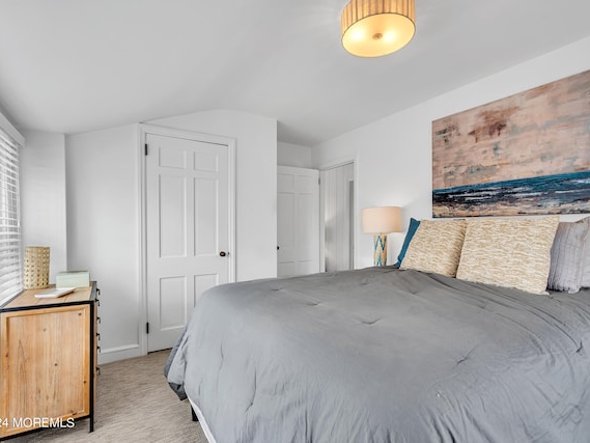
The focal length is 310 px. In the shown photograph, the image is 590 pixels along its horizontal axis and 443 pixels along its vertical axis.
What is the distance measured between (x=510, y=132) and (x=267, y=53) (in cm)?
191

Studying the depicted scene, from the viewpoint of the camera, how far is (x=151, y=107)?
2.61 meters

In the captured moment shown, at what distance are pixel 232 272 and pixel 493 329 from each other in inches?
106

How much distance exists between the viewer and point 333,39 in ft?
6.55

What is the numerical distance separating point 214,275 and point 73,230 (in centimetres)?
130

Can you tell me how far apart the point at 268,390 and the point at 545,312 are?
45.2 inches

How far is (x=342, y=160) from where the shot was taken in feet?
13.6

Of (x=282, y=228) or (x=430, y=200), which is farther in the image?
(x=282, y=228)

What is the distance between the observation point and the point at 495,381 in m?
0.81

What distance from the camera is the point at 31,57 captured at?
1.48 m

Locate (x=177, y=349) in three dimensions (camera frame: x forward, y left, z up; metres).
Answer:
(1.88, 0.70, -0.76)

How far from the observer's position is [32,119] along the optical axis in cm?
222

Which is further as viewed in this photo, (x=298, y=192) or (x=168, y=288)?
(x=298, y=192)

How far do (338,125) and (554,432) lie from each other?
340cm

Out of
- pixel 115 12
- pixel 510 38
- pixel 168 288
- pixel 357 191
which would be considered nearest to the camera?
pixel 115 12

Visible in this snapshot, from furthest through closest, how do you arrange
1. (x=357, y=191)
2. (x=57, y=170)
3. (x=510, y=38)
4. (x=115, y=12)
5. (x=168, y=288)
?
(x=357, y=191)
(x=168, y=288)
(x=57, y=170)
(x=510, y=38)
(x=115, y=12)

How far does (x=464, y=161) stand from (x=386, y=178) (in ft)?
2.96

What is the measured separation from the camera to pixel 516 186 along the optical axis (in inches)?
90.7

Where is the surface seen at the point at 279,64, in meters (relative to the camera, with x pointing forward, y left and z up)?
(2.31, 0.11, 1.15)

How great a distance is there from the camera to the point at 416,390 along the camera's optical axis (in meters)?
0.72

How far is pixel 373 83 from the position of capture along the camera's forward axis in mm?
2650

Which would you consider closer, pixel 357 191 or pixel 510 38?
pixel 510 38

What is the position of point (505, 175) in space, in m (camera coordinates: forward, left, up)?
(2.38, -1.63, 0.35)
